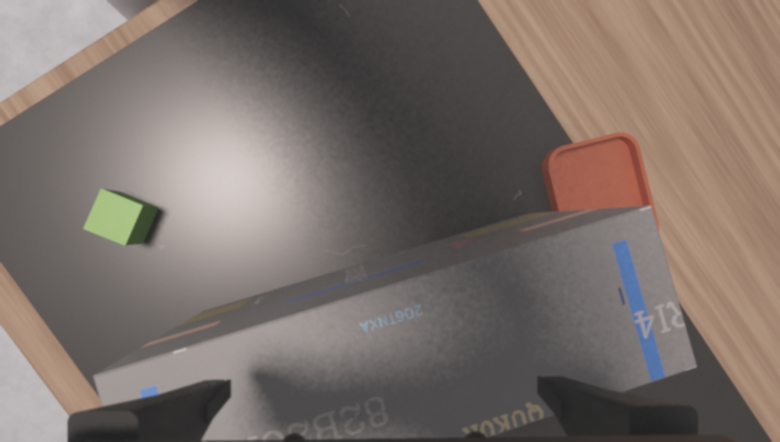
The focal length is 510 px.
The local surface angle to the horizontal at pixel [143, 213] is 89°.
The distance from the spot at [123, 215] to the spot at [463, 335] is 209 millimeters.
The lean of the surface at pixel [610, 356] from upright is 90°.
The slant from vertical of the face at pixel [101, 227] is 90°.
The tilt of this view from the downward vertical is 5°.
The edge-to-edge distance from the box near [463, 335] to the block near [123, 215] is 55 millimeters.
